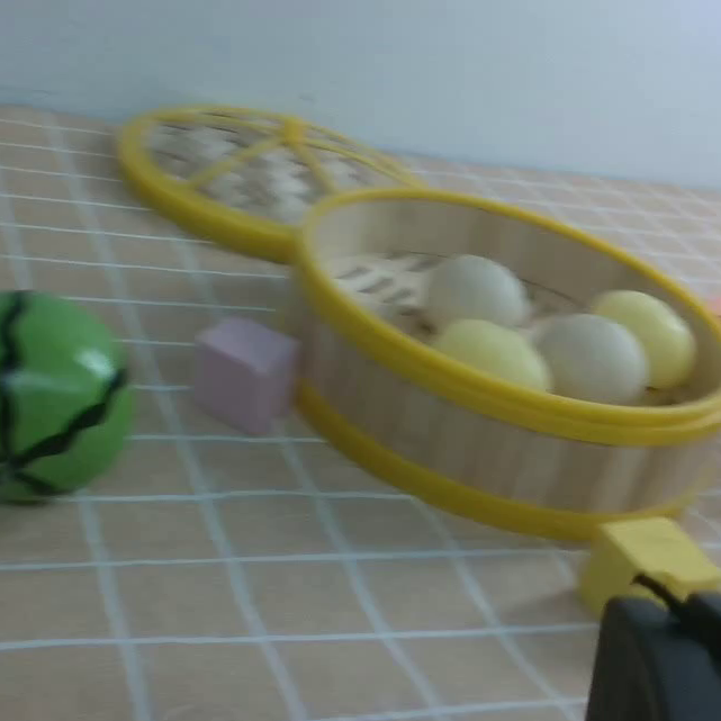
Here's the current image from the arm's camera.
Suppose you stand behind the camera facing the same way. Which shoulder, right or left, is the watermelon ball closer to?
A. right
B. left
B
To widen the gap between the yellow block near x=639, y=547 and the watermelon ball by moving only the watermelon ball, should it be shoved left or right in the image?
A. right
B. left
B
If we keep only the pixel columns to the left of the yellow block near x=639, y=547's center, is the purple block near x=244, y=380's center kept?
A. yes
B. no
A
